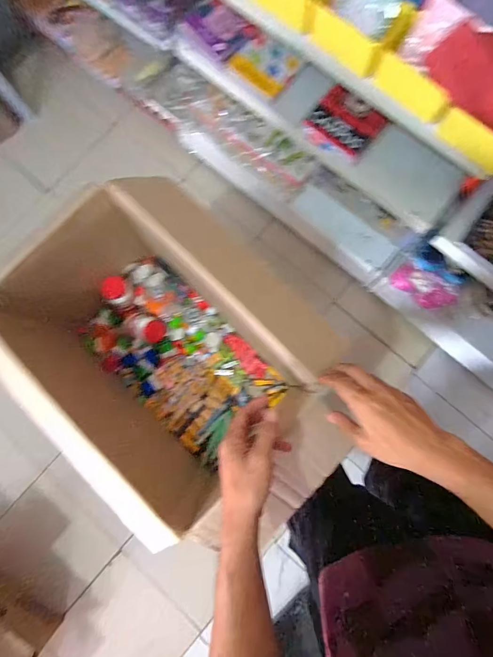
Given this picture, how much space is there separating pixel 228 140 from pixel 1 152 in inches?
37.90

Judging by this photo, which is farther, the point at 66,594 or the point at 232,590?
the point at 66,594

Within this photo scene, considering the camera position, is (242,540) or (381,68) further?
(381,68)

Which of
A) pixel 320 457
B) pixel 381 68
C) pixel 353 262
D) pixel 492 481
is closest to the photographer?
pixel 492 481

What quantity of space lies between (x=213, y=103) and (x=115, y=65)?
0.433 meters

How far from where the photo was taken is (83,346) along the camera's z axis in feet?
2.342

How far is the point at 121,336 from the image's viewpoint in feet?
2.698

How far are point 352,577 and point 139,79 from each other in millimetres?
1597

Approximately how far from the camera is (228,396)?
812mm

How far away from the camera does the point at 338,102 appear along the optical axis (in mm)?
873

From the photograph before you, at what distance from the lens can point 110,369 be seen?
0.777m

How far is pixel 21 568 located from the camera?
112.7 centimetres

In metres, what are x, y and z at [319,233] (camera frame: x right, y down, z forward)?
(0.274, -0.356, 1.260)

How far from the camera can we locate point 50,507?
4.018ft

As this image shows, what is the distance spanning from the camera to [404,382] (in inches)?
48.66

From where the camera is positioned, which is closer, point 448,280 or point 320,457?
point 320,457

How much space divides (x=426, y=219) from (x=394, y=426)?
0.698 meters

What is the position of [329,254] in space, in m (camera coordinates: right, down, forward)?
(0.318, -0.285, 1.286)

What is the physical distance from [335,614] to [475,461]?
291 millimetres

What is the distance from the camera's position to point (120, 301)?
0.782 meters

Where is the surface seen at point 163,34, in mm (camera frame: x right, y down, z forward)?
(-251, -884, 1008)

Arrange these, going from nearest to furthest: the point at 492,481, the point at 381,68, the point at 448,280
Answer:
the point at 492,481 < the point at 381,68 < the point at 448,280

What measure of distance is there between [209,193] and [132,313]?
0.783m
